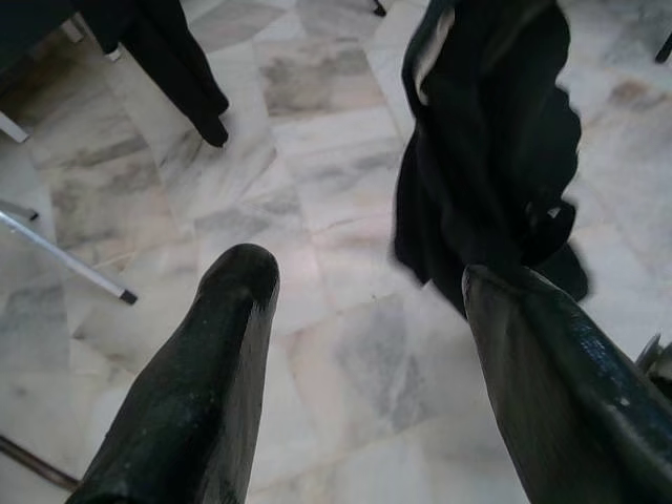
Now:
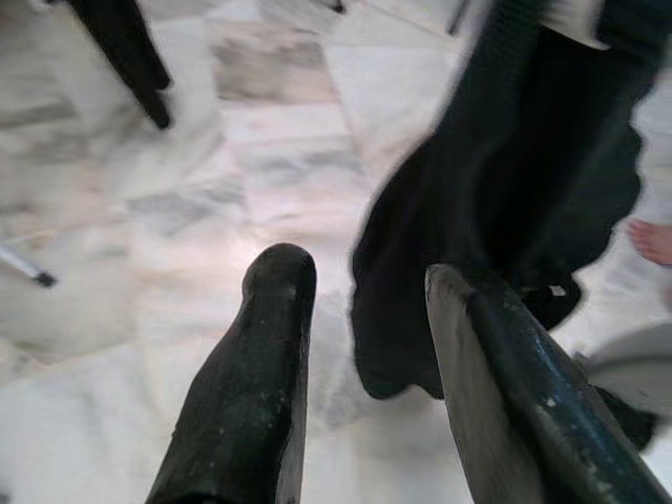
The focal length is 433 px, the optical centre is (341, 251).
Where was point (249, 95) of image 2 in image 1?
[298, 108]
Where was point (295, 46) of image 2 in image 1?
[339, 56]
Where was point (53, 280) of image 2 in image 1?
[134, 298]
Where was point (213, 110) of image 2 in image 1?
[266, 127]
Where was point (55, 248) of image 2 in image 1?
[135, 268]
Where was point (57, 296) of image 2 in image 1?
[139, 312]
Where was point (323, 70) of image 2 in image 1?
[368, 75]
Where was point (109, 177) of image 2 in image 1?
[177, 200]
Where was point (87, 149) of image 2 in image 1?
[157, 177]
